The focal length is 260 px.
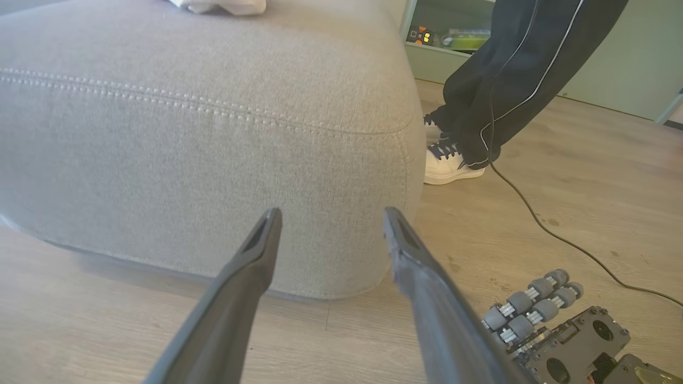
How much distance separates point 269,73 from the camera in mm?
230

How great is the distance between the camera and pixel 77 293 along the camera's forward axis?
391 millimetres

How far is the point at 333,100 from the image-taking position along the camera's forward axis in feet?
0.748

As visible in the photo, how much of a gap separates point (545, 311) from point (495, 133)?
52.2 cm

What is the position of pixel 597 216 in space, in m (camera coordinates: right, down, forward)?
(0.803, 0.099, 0.775)

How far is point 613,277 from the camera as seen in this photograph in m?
0.584

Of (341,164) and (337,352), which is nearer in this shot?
(341,164)

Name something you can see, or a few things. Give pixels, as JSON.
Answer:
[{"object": "black cable", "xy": [539, 219]}]

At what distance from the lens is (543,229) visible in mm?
686

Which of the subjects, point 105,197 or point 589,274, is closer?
point 105,197

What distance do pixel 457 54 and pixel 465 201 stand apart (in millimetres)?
1002

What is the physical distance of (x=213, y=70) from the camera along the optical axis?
22.4 cm

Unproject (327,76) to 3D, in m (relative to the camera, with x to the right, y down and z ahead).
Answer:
(-0.010, -0.101, 0.243)

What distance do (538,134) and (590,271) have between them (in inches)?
31.47

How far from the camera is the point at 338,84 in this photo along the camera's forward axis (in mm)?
239

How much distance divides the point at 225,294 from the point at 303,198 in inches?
6.45

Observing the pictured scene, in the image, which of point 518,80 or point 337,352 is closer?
point 337,352

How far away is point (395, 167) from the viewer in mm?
237
